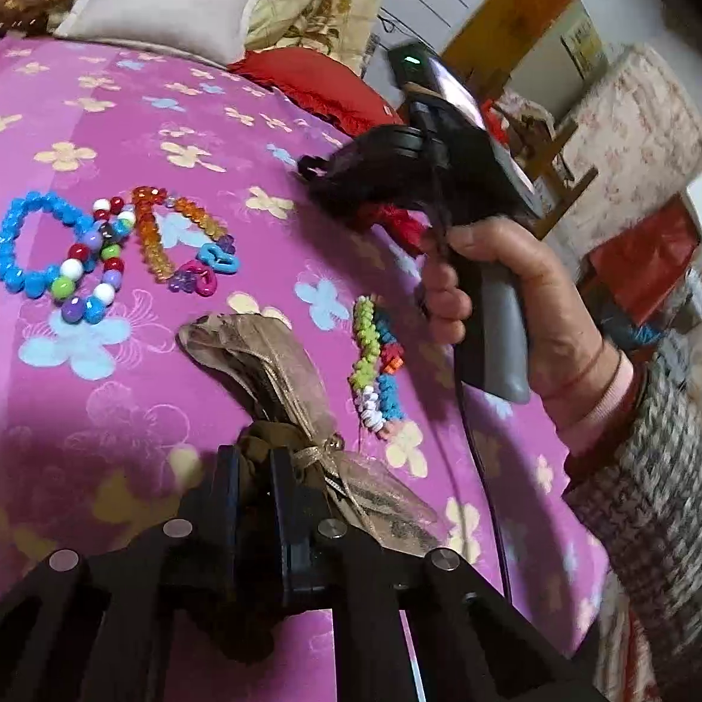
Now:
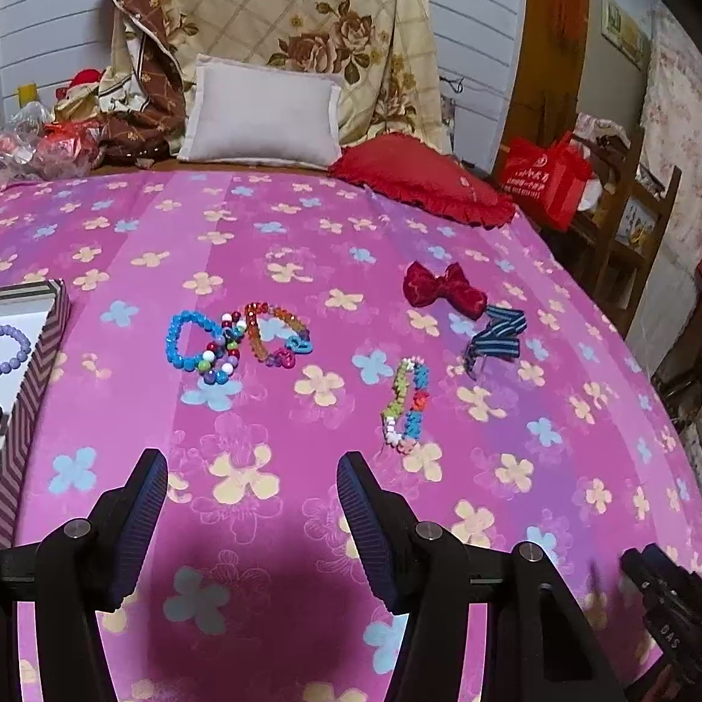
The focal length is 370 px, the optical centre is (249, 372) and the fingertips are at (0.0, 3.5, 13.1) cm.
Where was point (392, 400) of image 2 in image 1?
[358, 358]
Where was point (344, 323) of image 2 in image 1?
[275, 234]
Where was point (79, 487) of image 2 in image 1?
out of view
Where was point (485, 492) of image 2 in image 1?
[467, 485]
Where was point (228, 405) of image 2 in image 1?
[109, 367]
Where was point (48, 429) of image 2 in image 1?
out of view
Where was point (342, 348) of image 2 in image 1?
[278, 271]
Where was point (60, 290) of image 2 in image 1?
out of view
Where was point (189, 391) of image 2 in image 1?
[35, 340]
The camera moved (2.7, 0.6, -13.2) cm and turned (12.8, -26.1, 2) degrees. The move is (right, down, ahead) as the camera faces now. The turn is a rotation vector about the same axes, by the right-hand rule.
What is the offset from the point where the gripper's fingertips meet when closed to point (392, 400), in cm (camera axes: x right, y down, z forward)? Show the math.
Same point in image 1: (358, 358)
Lens distortion: small
Corrected for the turn = (358, 358) rotated by (-12.8, 26.1, -2) degrees = (595, 443)
Disparity in x = 595 − 392 = 203 px
Pixels from centre = 595 − 249 = 346 px
Depth = (focal length × move right − pixels from centre × move ahead) / disparity = (370 × 2.7 − 346 × (-13.2)) / 203 = (999 − (-4567.2)) / 203 = 5566.2 / 203 = 27.4 cm
Right of the camera ≈ 11.2 cm
Down from the camera ≈ 2.2 cm
Offset = (right, down, depth) − fingertips = (11.2, 2.2, 27.4) − (0.0, 3.5, 13.1) = (11.2, -1.3, 14.3) cm
Between the fingers? no
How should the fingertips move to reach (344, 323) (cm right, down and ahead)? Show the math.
Same point in image 1: (275, 234)
Lens distortion: small
Corrected for the turn = (275, 234) rotated by (-12.8, 26.1, -2) degrees = (452, 307)
Disparity in x = 452 − 344 = 108 px
Pixels from centre = 452 − 249 = 203 px
Depth = (focal length × move right − pixels from centre × move ahead) / disparity = (370 × 2.7 − 203 × (-13.2)) / 108 = (999 − (-2679.6)) / 108 = 3678.6 / 108 = 34.1 cm
Right of the camera ≈ 9.0 cm
Down from the camera ≈ -4.7 cm
Offset = (right, down, depth) − fingertips = (9.0, -4.7, 34.1) − (0.0, 3.5, 13.1) = (9.0, -8.2, 21.0) cm
Between the fingers? no
